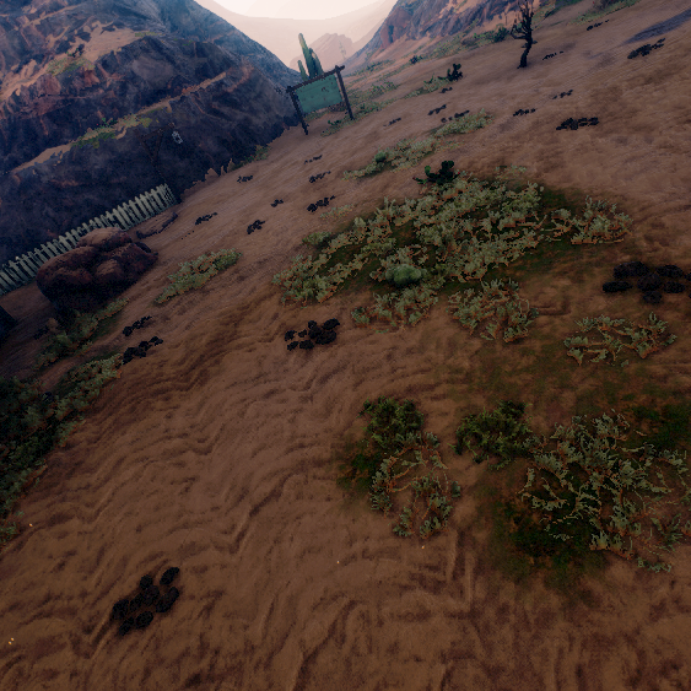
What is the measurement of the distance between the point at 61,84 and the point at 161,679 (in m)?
27.4

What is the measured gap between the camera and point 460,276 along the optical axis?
5.53m

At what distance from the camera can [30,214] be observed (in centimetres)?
1745

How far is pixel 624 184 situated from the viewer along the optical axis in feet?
19.6

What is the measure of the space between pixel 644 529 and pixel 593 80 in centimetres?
1168

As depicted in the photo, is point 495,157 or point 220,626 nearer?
point 220,626

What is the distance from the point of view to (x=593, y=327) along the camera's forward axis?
4088 mm

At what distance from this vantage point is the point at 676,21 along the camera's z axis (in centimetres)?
1069

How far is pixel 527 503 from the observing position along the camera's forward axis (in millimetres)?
3049

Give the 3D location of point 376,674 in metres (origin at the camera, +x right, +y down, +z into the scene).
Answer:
(0.19, 2.12, 2.57)

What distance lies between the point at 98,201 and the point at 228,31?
1241 inches

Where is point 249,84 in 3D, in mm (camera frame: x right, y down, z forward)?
(-5609, -15281, 22577)

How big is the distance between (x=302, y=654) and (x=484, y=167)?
28.4ft

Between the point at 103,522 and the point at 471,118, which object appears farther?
the point at 471,118

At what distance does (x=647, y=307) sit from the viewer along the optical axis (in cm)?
406

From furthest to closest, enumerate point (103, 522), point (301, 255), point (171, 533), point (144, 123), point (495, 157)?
point (144, 123) → point (495, 157) → point (301, 255) → point (103, 522) → point (171, 533)

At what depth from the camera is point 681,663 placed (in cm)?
217

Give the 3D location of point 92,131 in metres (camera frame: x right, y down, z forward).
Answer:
(-12.28, -10.38, 18.63)

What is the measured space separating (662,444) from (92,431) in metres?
6.66

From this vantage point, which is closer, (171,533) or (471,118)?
(171,533)

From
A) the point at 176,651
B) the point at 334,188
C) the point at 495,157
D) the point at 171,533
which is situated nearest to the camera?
the point at 176,651

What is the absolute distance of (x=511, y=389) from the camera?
12.7 ft

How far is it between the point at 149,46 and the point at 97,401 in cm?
2423
